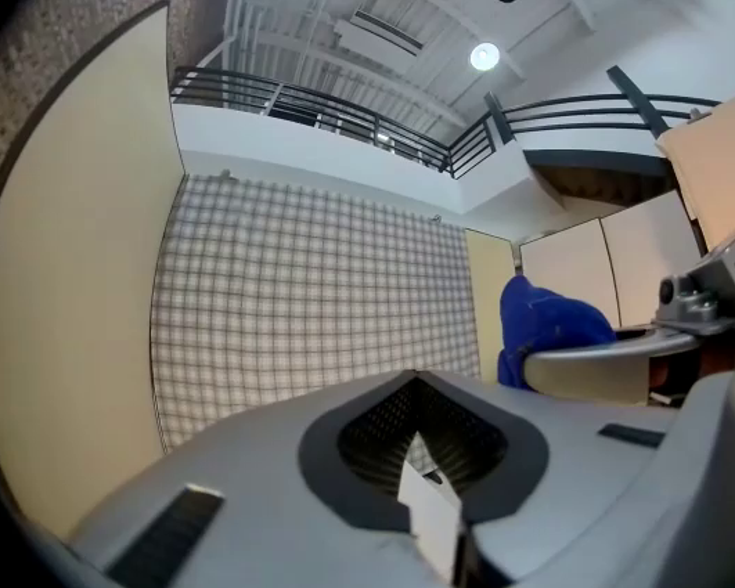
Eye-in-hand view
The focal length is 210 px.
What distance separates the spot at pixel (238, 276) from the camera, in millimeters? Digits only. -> 888
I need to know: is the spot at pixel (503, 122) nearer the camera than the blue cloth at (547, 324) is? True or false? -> false
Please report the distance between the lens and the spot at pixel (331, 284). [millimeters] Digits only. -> 1051
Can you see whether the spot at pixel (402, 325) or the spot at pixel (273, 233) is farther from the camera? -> spot at pixel (402, 325)
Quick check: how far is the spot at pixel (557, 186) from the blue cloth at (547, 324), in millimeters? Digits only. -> 2994
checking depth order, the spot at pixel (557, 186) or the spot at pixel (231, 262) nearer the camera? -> spot at pixel (231, 262)
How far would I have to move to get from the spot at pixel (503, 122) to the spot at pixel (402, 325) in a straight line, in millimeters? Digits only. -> 2696
